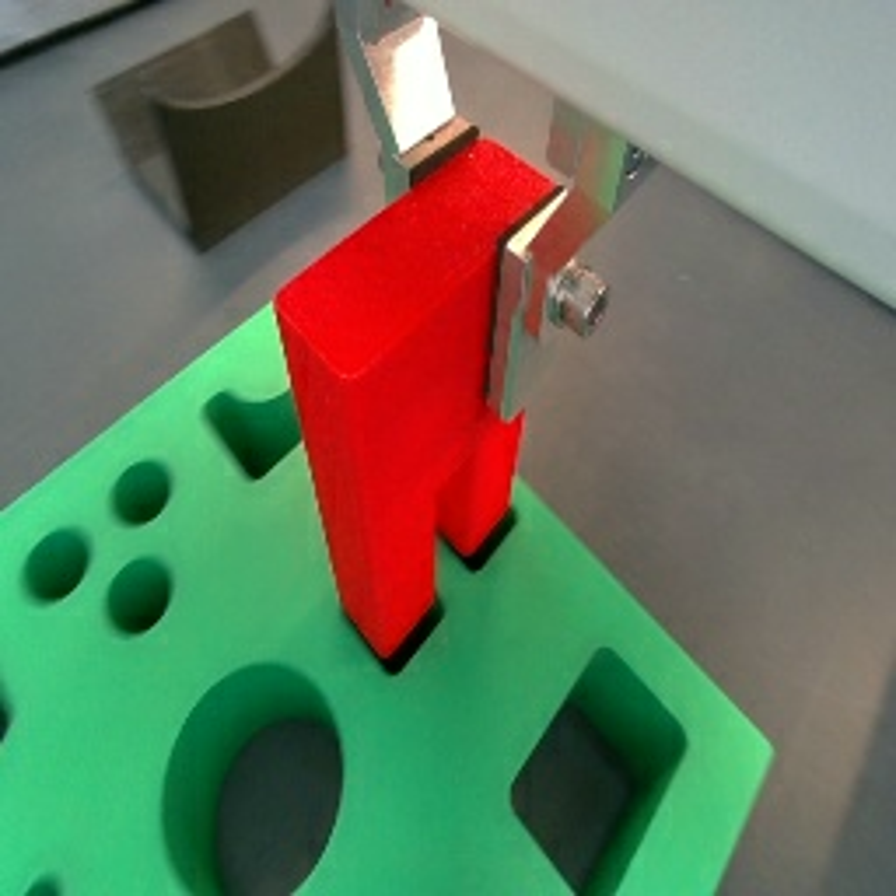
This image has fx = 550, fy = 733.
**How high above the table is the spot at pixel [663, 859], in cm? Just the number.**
4.9

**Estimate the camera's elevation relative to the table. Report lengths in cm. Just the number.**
22.3

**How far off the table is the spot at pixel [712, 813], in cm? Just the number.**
4.9

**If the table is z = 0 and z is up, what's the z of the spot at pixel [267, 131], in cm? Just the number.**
3.5

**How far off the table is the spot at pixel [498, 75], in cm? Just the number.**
0.0

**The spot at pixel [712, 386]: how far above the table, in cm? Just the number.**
0.0

